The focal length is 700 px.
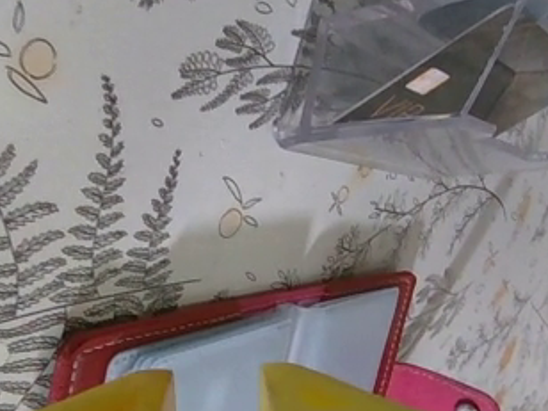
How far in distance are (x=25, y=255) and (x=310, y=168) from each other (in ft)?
0.30

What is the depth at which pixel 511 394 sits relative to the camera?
18.49 inches

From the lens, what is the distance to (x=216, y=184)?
168 mm

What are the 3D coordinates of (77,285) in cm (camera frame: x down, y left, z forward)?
(1.7, 4.1, 14.3)

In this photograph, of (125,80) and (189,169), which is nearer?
(125,80)

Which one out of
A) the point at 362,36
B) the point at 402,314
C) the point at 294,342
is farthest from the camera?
the point at 402,314

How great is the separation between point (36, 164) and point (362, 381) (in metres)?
0.16

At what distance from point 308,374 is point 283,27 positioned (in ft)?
0.34

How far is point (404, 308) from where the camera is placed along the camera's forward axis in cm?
26.6

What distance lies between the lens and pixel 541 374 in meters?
0.53

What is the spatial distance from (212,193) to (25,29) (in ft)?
0.22

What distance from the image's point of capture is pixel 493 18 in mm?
161

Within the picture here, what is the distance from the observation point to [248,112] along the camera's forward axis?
16.9cm

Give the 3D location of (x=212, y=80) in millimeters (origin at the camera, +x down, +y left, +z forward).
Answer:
(-28, 14, 155)

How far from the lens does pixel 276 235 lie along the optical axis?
19.6 centimetres

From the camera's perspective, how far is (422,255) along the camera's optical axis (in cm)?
28.3

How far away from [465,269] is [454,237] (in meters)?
0.03

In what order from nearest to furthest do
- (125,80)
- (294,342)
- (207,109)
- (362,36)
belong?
(125,80) < (207,109) < (362,36) < (294,342)

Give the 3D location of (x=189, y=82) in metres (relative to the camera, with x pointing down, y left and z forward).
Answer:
(-0.027, 0.019, 0.150)

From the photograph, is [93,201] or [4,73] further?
[93,201]

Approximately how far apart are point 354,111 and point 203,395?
3.26 inches

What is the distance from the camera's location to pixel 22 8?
4.41 inches

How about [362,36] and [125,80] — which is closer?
[125,80]
